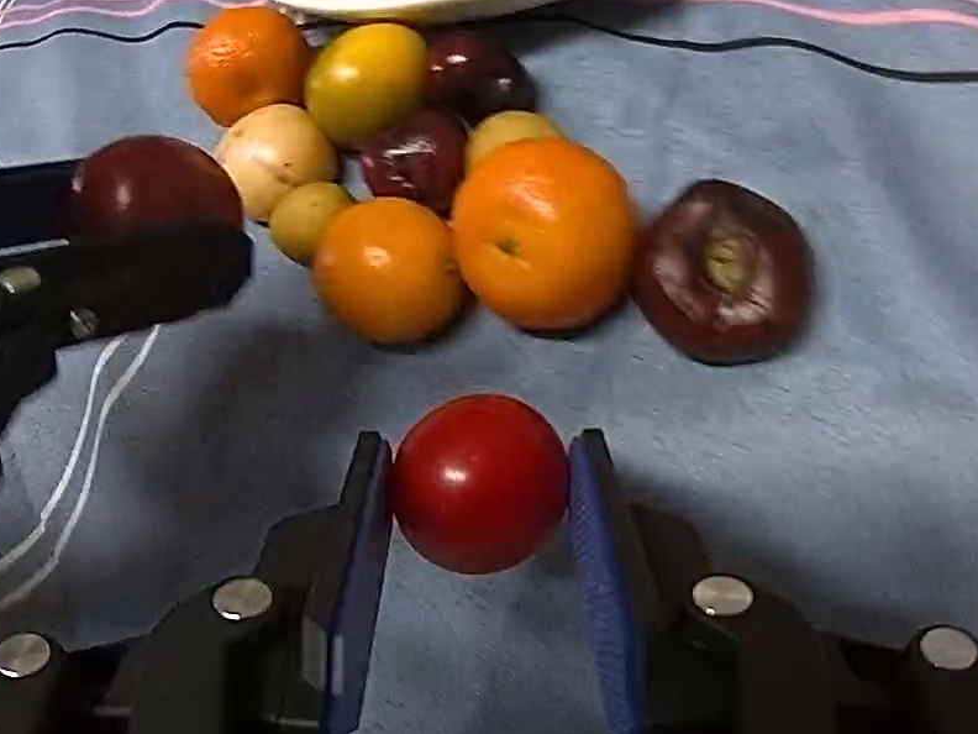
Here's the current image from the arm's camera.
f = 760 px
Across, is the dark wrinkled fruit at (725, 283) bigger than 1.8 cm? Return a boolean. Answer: true
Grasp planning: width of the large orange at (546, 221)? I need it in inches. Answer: 1.6 in
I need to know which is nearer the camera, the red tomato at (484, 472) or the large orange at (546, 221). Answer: the red tomato
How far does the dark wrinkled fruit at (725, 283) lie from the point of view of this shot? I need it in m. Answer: 0.161 m
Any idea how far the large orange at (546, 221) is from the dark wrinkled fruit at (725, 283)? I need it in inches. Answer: 1.6 in
